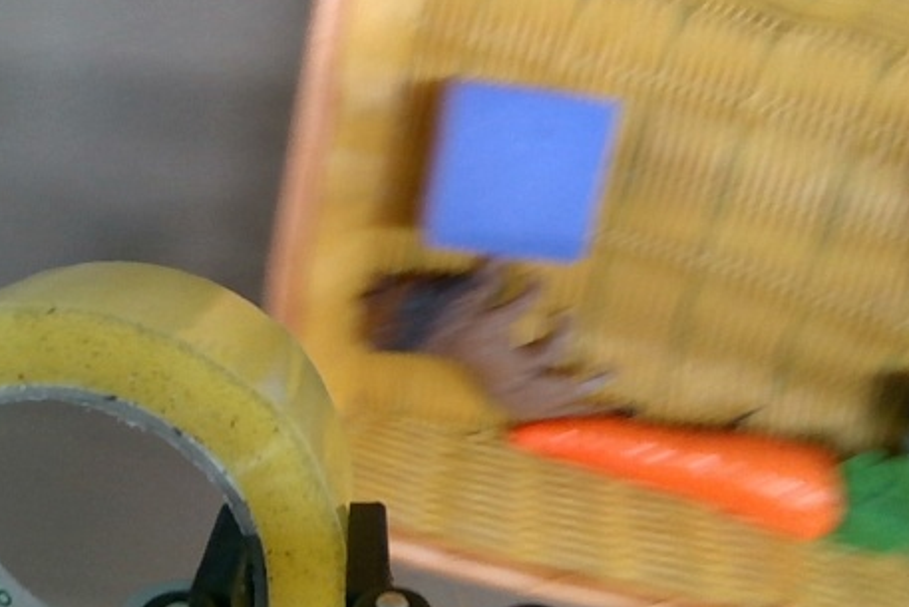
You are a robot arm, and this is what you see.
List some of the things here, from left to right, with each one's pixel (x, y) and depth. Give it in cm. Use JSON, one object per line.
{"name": "brown toy figure", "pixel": [468, 319], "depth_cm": 33.3}
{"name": "blue cube", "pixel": [518, 172], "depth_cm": 28.5}
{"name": "orange toy carrot", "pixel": [790, 488], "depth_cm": 33.5}

